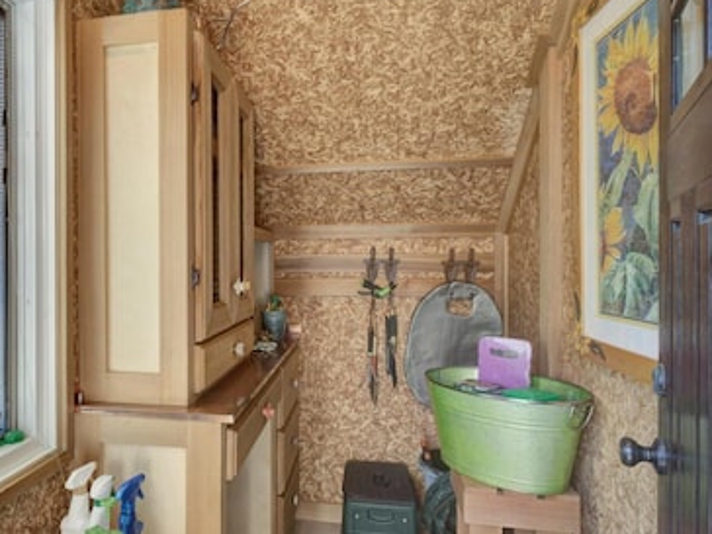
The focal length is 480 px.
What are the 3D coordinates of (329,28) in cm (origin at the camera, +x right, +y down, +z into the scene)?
(-11, -87, 171)

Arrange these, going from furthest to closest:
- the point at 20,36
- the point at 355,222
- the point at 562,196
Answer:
the point at 355,222 → the point at 562,196 → the point at 20,36

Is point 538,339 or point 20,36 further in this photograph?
point 538,339

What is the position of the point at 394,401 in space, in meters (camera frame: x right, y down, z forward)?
(0.15, 0.68, 2.63)

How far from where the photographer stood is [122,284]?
1.16 metres

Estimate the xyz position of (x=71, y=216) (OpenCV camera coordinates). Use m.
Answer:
(-0.72, -0.13, 1.09)

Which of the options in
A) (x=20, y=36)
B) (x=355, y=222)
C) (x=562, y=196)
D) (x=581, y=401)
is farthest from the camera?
(x=355, y=222)

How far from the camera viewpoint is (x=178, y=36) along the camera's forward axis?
111cm

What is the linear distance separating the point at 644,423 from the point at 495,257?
142cm

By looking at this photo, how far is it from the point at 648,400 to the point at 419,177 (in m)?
1.36

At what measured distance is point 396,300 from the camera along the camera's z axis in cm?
262

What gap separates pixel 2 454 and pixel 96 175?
26.8 inches

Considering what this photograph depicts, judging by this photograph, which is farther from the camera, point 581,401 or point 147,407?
point 581,401

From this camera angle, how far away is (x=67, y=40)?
1.03 meters

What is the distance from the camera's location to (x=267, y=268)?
2426mm

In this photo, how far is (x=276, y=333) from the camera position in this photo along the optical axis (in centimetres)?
230

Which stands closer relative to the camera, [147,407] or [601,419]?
[147,407]

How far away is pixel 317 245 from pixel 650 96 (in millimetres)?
1650

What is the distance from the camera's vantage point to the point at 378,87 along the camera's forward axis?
1.92m

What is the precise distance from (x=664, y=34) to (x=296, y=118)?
53.6 inches

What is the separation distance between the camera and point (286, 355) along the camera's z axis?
208 cm

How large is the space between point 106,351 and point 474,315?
1.79m

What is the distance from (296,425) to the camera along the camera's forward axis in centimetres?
236
